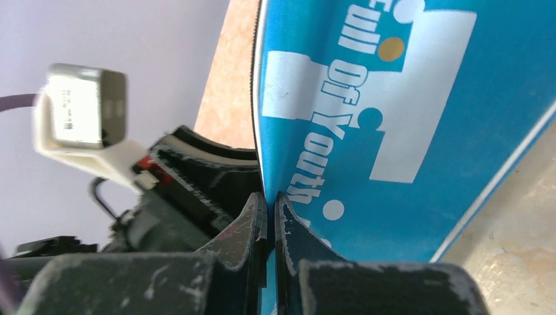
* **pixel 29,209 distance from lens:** 21.2 inches.
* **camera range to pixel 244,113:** 18.2 inches.
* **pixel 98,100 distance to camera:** 5.5 inches.
